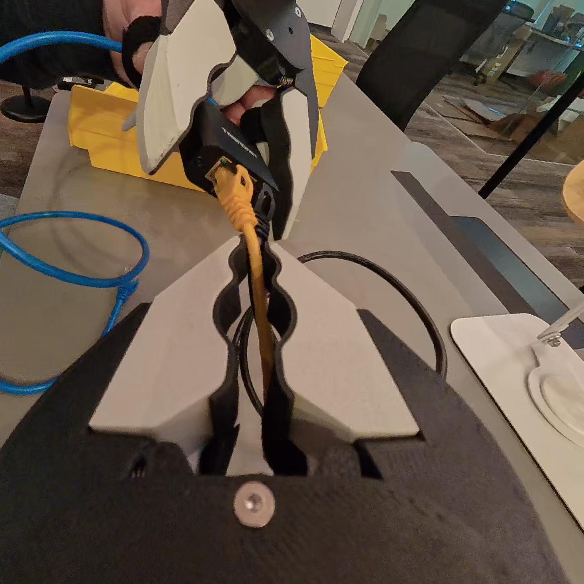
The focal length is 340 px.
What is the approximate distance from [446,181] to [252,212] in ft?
2.199

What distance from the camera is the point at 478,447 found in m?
0.068

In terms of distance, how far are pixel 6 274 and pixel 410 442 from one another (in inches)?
13.48

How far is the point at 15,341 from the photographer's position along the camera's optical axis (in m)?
0.239

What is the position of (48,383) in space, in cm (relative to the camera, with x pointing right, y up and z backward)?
(-17.7, -6.5, -22.6)

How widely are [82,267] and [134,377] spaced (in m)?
0.286

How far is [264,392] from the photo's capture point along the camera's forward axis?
0.434 feet

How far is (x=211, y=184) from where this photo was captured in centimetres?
14.7

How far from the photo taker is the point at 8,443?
5.7 cm

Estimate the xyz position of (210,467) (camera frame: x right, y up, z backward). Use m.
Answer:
(-0.059, -0.123, -0.237)

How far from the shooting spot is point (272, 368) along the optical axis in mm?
121

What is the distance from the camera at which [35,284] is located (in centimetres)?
27.2

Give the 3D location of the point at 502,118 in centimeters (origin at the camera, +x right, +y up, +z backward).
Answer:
(219.5, 185.9, -375.7)

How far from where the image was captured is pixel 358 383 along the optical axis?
77 millimetres

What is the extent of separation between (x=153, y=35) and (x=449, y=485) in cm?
21.8

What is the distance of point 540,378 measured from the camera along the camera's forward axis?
399 millimetres

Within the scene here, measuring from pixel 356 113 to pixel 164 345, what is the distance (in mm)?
888

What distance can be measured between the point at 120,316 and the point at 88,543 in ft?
0.887
